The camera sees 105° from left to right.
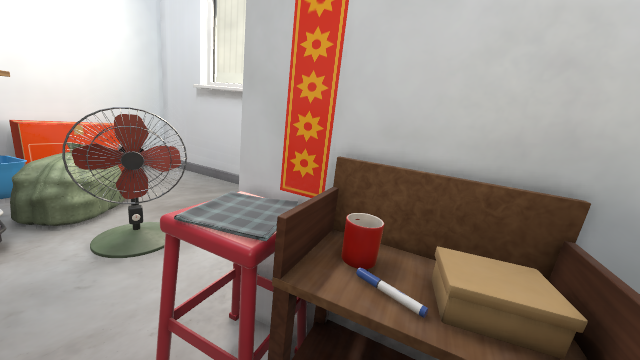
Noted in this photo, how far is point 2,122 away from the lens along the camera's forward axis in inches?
70.79

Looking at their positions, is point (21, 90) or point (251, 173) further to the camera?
point (21, 90)

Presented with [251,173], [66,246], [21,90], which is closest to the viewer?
[251,173]

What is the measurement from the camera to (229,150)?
2.518 metres

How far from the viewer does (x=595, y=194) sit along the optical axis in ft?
1.549

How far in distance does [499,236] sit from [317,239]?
0.388 meters

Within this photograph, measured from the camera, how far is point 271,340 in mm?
491

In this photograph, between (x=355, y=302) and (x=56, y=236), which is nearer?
(x=355, y=302)

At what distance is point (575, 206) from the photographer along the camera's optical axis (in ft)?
1.511

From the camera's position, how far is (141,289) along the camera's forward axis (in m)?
1.001

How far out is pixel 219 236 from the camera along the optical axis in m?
0.498

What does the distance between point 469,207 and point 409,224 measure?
0.132 m

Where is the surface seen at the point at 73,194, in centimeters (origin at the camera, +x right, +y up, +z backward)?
(-136.9, -8.1, -137.6)

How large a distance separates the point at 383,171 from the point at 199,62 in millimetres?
2596

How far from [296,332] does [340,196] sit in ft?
1.757

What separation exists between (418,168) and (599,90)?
33.3 cm

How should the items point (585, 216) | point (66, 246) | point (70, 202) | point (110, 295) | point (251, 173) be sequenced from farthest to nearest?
point (70, 202), point (66, 246), point (110, 295), point (251, 173), point (585, 216)

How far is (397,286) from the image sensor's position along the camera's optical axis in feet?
1.548

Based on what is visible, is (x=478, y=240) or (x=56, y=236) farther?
(x=56, y=236)

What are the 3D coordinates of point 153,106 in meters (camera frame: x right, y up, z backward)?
(-1.826, 0.806, -2.718)

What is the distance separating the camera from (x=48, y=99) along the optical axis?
1.984m

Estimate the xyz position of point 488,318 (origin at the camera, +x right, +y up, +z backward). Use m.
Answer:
(0.252, -0.207, -0.371)

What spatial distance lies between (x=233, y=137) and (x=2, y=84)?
1.586m
